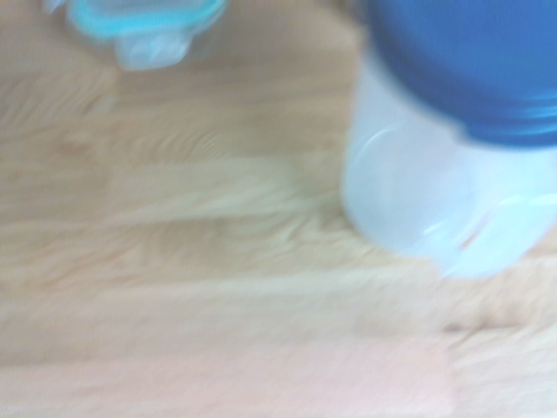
Of pixel (228, 107) and pixel (350, 297), the one nearer the lens is pixel (350, 297).
The additional distance from the camera to pixel (322, 27), beyond pixel (265, 405), is 4 in.
From the viewpoint of this photo, pixel (18, 76) is 17 in away.
Pixel (319, 302) is at a depth of 14 in.
